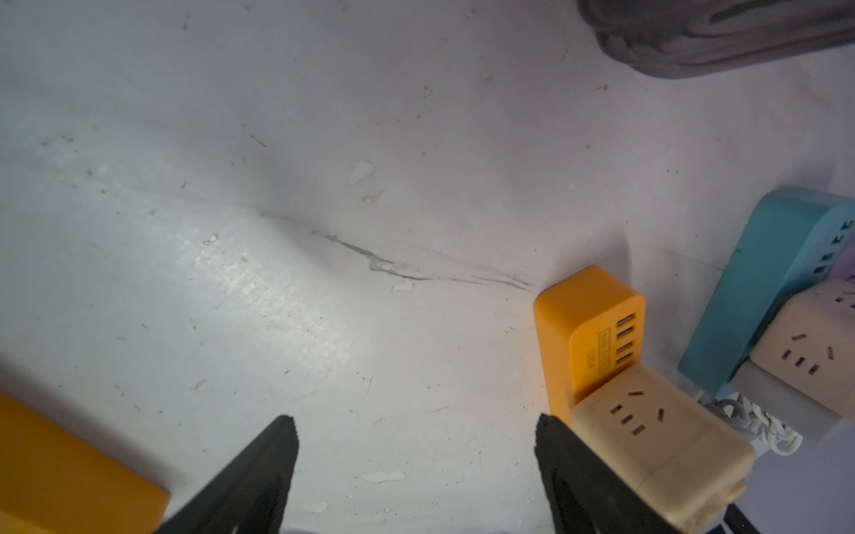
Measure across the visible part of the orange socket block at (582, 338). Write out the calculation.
Physical span ≈ 6.6 cm
Endpoints: (540, 294), (616, 374)
Span in the image = √((616 − 540)² + (374 − 294)²) = 110 px
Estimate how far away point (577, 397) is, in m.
0.18
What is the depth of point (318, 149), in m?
0.11
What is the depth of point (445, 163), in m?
0.13
